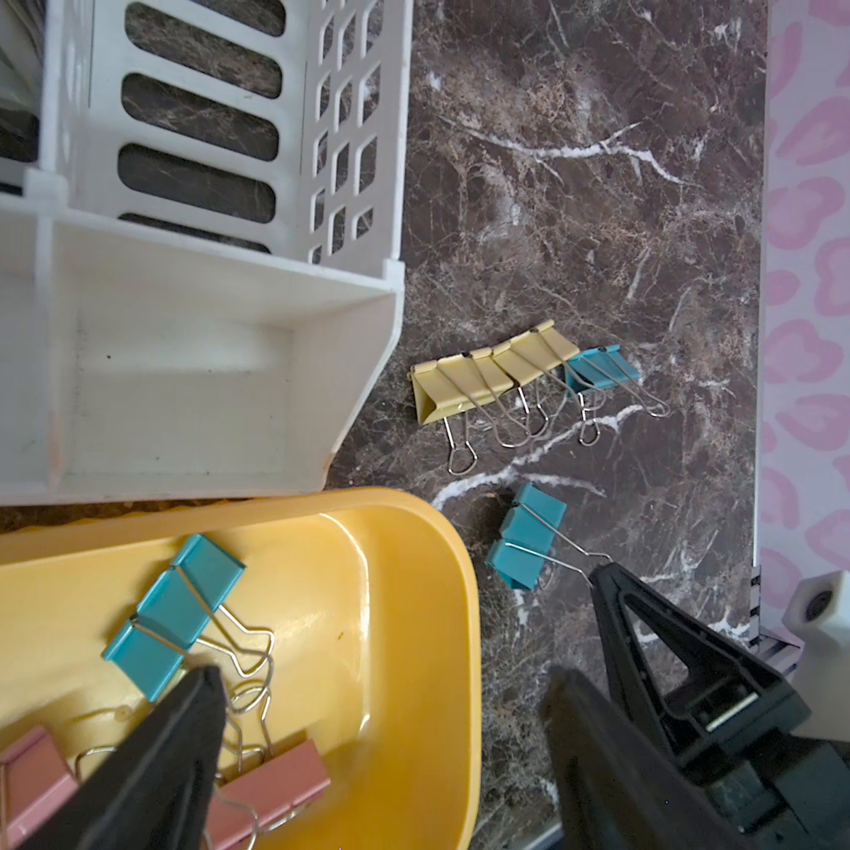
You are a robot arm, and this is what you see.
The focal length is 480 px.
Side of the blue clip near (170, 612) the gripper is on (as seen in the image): right
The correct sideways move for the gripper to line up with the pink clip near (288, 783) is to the left.
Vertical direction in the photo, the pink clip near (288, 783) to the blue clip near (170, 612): up.
